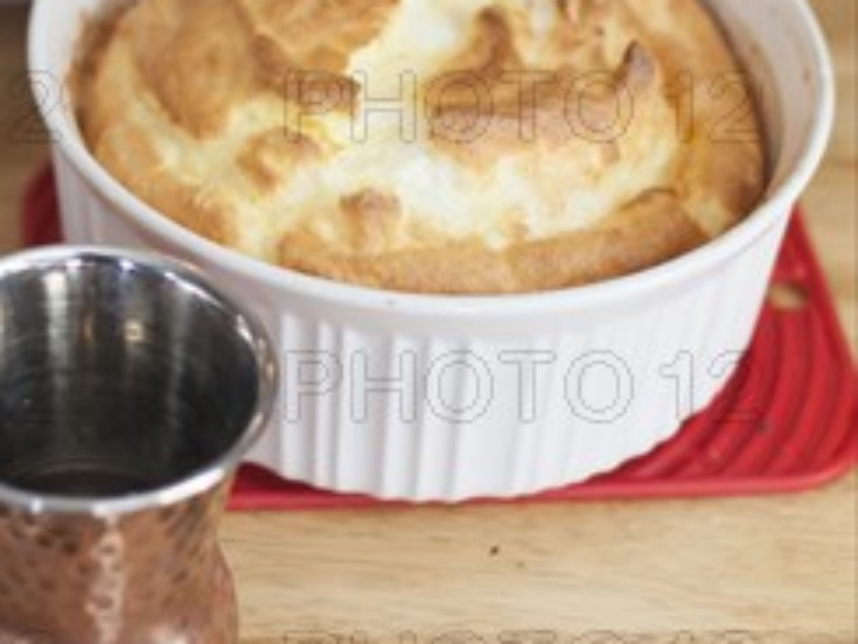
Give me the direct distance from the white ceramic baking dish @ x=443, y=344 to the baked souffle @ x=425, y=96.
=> 7.8 cm
